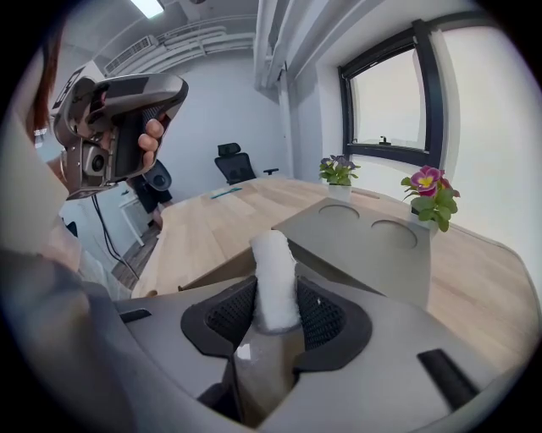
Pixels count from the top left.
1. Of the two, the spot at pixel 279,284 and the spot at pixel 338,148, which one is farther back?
the spot at pixel 338,148
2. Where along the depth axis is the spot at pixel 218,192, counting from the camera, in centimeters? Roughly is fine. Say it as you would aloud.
sixty-eight centimetres
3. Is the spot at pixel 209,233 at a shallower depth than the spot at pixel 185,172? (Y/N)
Y
